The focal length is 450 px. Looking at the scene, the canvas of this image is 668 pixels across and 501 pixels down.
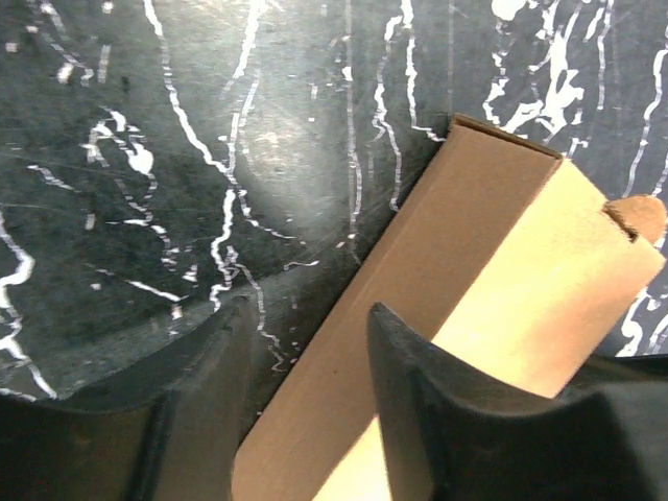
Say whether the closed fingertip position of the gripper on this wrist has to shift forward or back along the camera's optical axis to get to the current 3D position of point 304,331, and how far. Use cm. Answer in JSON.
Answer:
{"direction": "forward", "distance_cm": 3.6}

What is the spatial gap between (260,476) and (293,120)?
0.138 metres

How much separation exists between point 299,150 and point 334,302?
2.60 inches

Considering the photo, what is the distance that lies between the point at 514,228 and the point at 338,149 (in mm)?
62

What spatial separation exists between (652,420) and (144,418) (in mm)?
55

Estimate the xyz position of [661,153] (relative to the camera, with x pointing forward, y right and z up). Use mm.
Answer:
(238, 169, 50)

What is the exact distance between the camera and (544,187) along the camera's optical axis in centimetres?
13.1

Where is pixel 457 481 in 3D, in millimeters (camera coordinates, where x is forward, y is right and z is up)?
(61, 17, -31)

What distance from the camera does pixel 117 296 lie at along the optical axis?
0.143 m

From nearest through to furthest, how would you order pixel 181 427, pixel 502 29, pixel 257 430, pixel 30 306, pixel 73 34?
pixel 181 427, pixel 73 34, pixel 30 306, pixel 502 29, pixel 257 430

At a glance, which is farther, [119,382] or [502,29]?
[502,29]

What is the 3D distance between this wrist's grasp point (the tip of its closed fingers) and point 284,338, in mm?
39

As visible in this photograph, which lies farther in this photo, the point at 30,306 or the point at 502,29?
the point at 502,29

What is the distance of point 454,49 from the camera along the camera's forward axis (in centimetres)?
15.7

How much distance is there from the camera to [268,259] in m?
0.162

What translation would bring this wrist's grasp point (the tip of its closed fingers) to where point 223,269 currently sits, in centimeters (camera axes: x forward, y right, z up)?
(0.7, -3.0, 1.2)

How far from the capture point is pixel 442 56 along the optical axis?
0.156 m

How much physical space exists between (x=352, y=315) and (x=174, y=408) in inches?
4.22

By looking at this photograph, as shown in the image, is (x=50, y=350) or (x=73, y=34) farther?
(x=50, y=350)

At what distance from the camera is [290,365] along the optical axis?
19.1 centimetres

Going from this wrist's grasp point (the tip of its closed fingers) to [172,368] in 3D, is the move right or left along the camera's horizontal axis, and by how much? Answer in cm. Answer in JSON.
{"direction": "left", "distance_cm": 2.2}

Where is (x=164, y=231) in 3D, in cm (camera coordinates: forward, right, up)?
(14.0, -5.4, 0.6)

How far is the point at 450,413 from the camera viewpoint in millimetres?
63

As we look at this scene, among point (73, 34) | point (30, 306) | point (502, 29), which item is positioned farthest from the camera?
point (502, 29)

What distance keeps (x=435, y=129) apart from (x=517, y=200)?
0.158 ft

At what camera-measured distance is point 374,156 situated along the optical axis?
162 millimetres

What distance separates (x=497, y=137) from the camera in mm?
150
